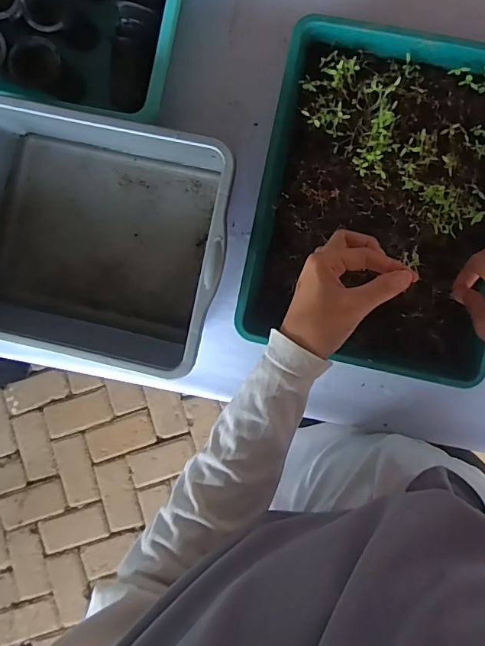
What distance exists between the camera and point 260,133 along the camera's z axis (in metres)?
0.49

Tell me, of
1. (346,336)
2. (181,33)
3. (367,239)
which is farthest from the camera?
(181,33)

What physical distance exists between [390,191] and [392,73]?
127mm

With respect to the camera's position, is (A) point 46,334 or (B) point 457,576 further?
(A) point 46,334

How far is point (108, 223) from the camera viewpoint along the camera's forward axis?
521mm

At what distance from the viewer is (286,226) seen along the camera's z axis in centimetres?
46.7

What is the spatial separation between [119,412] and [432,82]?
128.3 centimetres

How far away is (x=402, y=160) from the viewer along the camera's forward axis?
427mm

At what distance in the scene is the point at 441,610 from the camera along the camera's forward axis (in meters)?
0.23

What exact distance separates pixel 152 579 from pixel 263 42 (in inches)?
20.44

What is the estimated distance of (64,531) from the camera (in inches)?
60.72

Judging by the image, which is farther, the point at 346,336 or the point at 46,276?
the point at 46,276

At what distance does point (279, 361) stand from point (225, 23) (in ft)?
1.27

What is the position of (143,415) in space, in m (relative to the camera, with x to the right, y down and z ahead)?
(-0.279, 0.255, 1.442)

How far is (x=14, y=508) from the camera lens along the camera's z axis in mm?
1547

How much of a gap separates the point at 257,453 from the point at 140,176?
0.34 metres

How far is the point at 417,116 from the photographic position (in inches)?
16.68

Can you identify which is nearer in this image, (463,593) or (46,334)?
(463,593)

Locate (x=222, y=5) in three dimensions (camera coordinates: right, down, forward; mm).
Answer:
(-21, -357, 448)

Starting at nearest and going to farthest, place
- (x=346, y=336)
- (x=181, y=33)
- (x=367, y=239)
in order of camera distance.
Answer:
(x=346, y=336)
(x=367, y=239)
(x=181, y=33)

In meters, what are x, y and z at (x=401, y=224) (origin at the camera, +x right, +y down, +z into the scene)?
(0.175, -0.110, 0.444)

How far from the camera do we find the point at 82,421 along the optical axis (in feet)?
4.84

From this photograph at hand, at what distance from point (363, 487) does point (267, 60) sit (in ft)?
1.51
